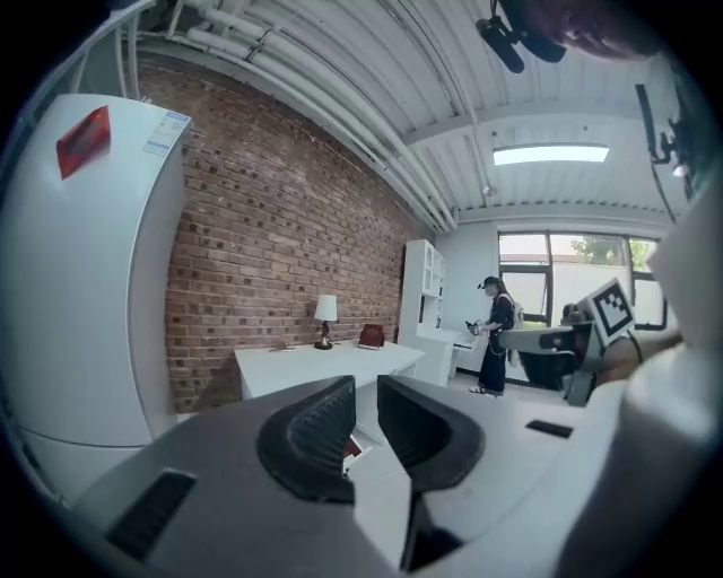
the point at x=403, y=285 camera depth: 2.0 metres
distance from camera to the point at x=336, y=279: 1.4 metres
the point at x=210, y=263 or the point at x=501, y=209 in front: the point at x=210, y=263
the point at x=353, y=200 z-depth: 1.4 metres
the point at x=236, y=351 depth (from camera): 0.8 metres
